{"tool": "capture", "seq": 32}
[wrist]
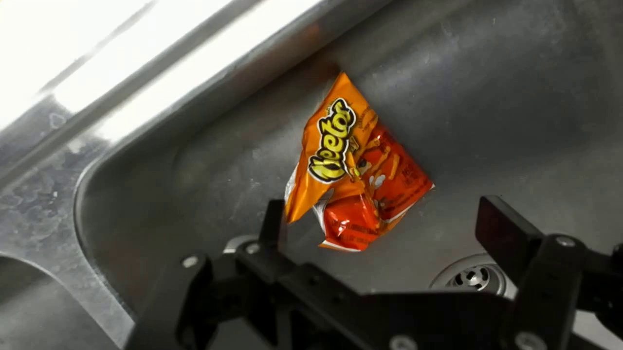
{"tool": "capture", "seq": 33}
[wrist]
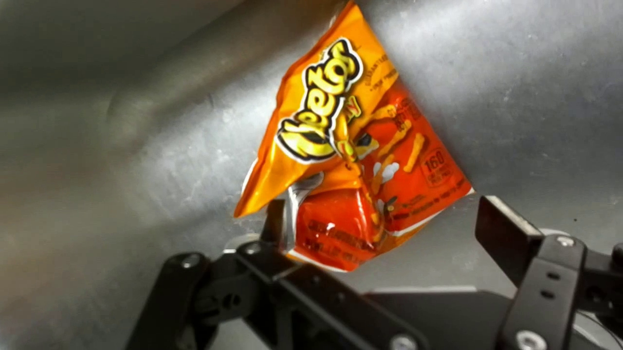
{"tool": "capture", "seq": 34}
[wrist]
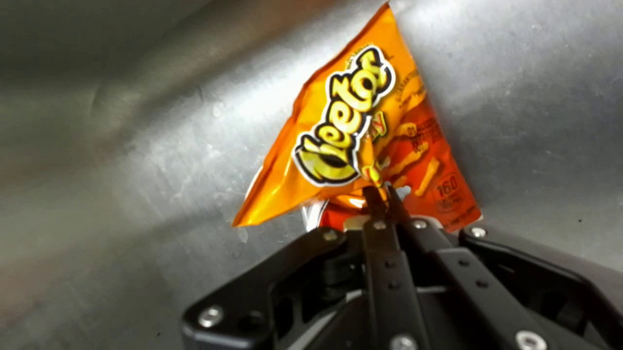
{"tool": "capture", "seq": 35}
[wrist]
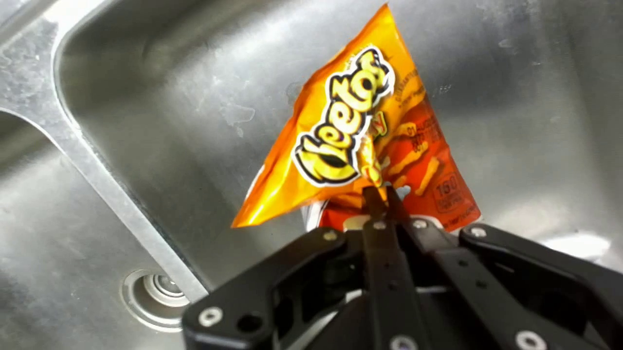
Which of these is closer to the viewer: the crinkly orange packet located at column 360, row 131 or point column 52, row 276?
the crinkly orange packet located at column 360, row 131
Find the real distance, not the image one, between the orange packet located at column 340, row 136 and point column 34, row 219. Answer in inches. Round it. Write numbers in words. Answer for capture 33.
six inches
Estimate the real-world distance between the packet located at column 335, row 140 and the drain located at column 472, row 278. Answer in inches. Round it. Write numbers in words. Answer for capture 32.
eight inches
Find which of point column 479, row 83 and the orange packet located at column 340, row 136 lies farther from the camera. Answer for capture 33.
point column 479, row 83
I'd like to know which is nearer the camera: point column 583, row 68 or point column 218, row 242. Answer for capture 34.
point column 583, row 68
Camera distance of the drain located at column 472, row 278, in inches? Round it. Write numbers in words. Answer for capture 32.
thirteen inches
